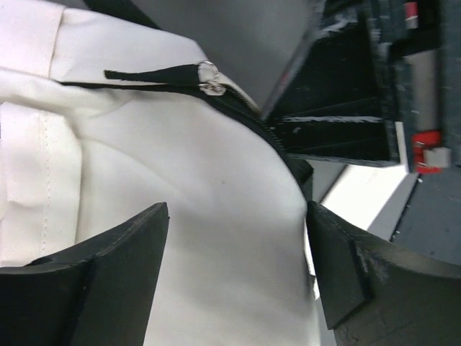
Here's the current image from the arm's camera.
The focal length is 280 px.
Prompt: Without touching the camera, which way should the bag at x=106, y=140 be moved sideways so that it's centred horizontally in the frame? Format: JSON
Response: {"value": "right"}

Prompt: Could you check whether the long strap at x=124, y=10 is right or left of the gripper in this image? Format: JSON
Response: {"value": "left"}

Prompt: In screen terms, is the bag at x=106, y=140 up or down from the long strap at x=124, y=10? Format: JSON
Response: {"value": "down"}

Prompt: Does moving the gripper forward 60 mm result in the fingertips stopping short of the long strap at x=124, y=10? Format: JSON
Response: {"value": true}

